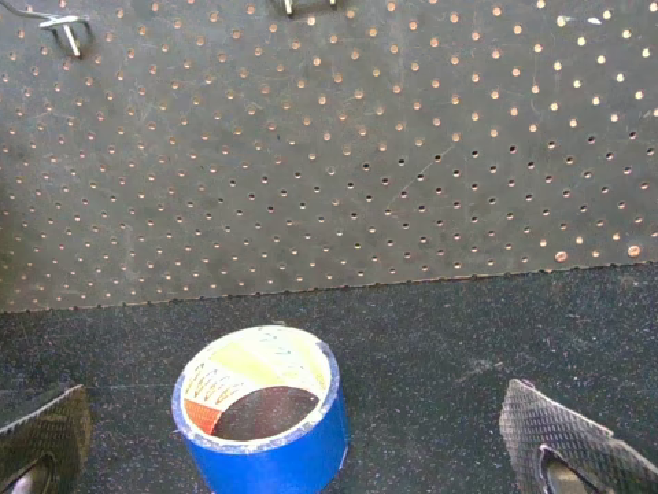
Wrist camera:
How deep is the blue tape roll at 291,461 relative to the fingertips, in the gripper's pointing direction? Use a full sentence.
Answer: The fingertips would draw level with the blue tape roll at 291,461 after a forward move of 6.9 cm.
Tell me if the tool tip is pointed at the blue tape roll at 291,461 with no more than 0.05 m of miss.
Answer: no
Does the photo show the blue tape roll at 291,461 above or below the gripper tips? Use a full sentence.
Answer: In the photo, the blue tape roll at 291,461 is below the gripper tips.
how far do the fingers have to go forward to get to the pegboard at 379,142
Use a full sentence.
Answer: Depth-wise, along the approach, the pegboard at 379,142 lies in front of the fingers by 24.8 cm.
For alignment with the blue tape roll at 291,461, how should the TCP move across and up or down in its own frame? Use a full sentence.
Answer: The in-plane displacement from the gripper axis to the blue tape roll at 291,461 amounts to 0.4 cm to the left and 11.8 cm down.
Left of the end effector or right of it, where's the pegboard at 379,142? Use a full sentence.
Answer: In this image, the pegboard at 379,142 sits on the gripper's right.
